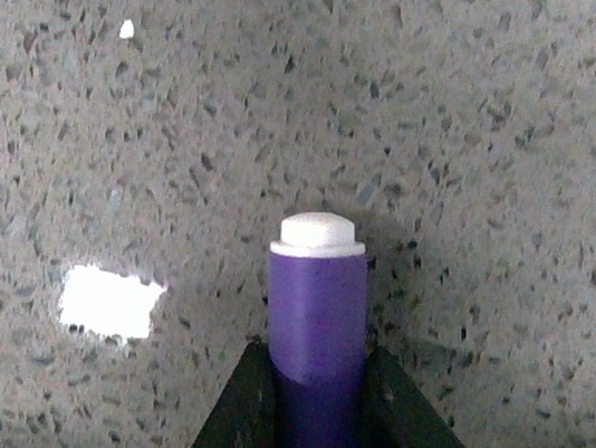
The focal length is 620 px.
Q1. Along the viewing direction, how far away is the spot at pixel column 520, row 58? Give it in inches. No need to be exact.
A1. 4

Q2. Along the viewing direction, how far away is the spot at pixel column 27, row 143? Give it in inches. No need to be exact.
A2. 4

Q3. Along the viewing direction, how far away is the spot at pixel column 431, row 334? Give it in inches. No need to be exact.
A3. 4

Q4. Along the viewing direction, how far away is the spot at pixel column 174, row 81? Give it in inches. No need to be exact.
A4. 4

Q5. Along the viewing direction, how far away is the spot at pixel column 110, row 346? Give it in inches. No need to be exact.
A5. 4

